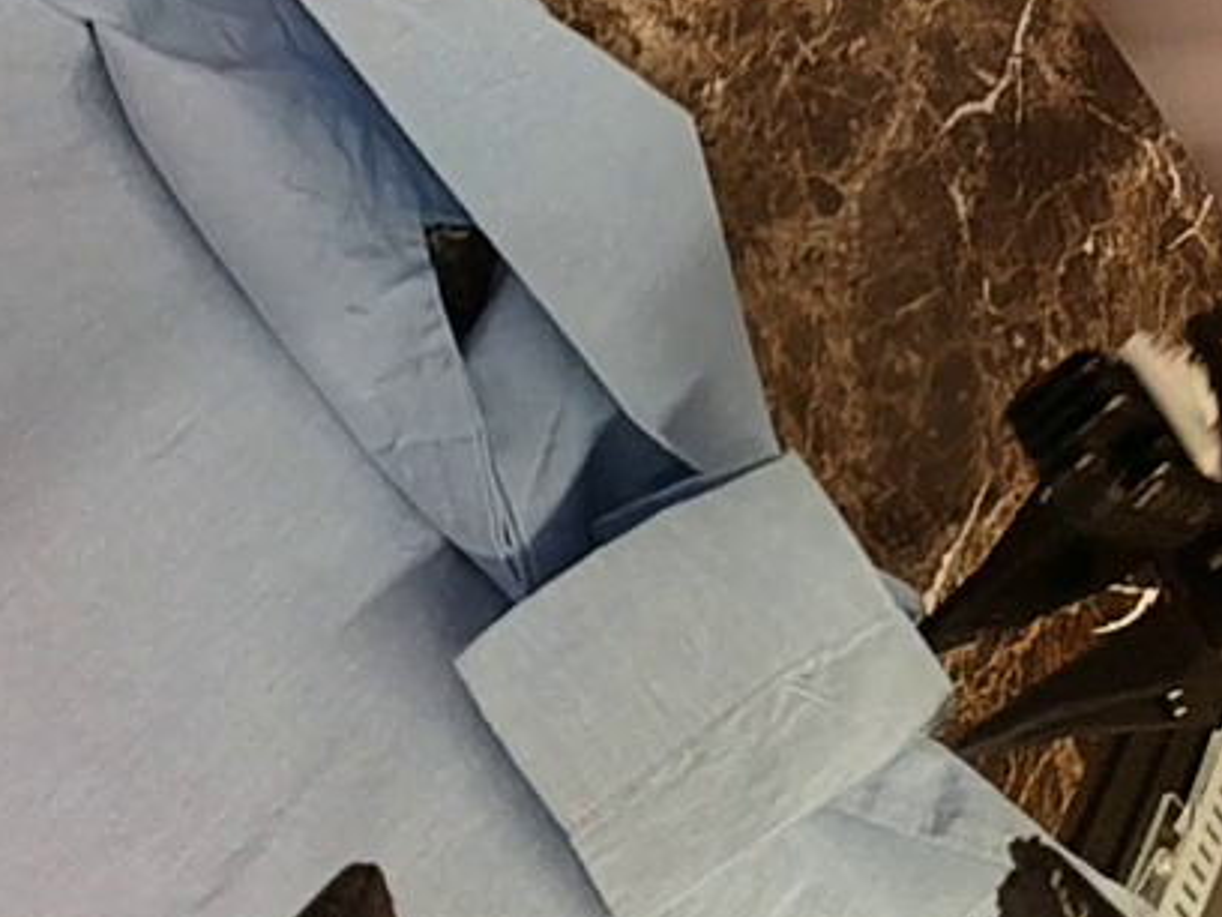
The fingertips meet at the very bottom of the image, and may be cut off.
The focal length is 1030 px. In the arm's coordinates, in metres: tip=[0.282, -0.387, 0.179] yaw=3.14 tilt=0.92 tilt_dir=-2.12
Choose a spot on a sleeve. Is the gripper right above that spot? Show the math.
Sleeve: pixel (720, 669)
Spot straight below the gripper: (316, 784)
Offset right in the picture: about 0.088 m
Offset up in the picture: about 0.030 m
Picture right, in the arm's axes = (cos(yaw), sin(yaw)) = (cos(3.14), sin(3.14)) = (-1.000, 0.002)
Picture up, in the arm's axes = (-sin(yaw), cos(yaw)) = (-0.002, -1.000)
Move = offset right * picture right + offset up * picture up = 0.088 * (-1.000, 0.002) + 0.030 * (-0.002, -1.000) = (-0.088, -0.030) m
Target = tip + move = (0.282, -0.387) + (-0.088, -0.030) = (0.194, -0.417) m
Distance to move = sqrt((-0.088)^2 + (-0.030)^2) = 0.093 m
Lined up (within 0.02 m)? 0.093 >= 0.02, so no
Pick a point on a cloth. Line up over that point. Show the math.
Cloth: pixel (181, 579)
Spot straight below the gripper: (316, 784)
Offset right in the picture: about -0.034 m
Offset up in the picture: about 0.046 m
Picture right, in the arm's axes = (cos(yaw), sin(yaw)) = (cos(3.14), sin(3.14)) = (-1.000, 0.002)
Picture up, in the arm's axes = (-sin(yaw), cos(yaw)) = (-0.002, -1.000)
Move = offset right * picture right + offset up * picture up = -0.034 * (-1.000, 0.002) + 0.046 * (-0.002, -1.000) = (0.034, -0.046) m
Target = tip + move = (0.282, -0.387) + (0.034, -0.046) = (0.316, -0.433) m
Distance to move = sqrt(0.034^2 + (-0.046)^2) = 0.057 m
Lined up already (within 0.02 m)? 0.057 >= 0.02, so no
